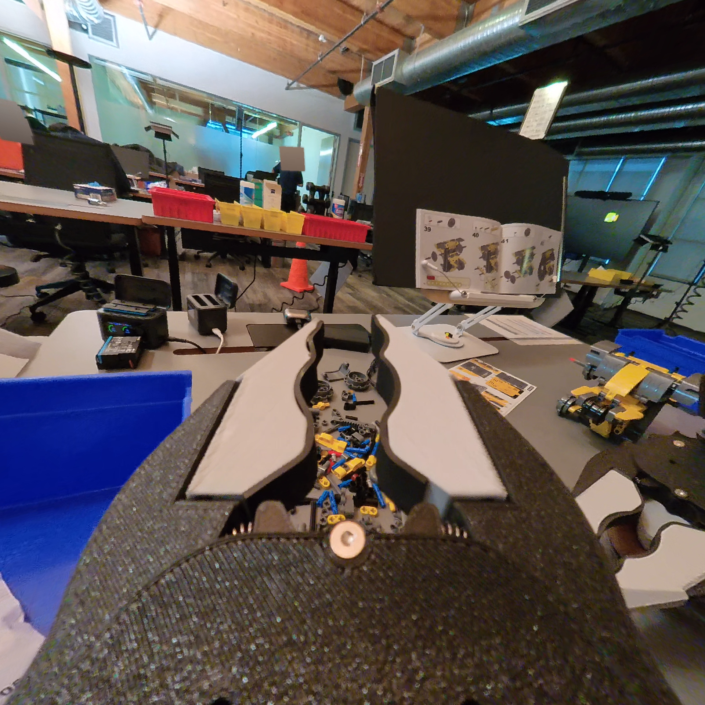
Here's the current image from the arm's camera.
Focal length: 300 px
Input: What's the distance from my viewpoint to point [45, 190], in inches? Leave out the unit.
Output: 62.9
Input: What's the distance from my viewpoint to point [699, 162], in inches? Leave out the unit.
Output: 193.9
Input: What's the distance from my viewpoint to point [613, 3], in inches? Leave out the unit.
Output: 84.4
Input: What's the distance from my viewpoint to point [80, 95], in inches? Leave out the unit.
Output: 180.4
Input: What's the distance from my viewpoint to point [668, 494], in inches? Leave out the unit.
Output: 8.0
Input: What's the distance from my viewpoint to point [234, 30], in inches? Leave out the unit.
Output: 182.9
